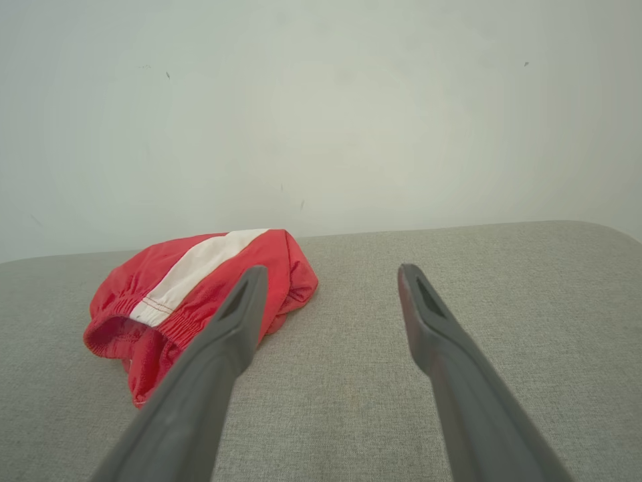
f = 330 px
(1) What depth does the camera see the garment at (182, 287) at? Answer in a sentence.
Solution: That's 25.9cm.
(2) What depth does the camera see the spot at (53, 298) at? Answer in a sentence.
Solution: That's 41.4cm.
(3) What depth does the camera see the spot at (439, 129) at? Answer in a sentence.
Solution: That's 55.4cm.
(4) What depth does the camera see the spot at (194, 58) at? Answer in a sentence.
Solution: That's 56.6cm.
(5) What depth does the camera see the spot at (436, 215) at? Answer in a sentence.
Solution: That's 61.2cm.
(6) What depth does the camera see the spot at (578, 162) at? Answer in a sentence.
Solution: That's 54.0cm.
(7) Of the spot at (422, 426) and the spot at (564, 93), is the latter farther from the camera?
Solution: yes
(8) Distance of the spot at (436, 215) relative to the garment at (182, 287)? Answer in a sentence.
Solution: It comes to 48.8cm.
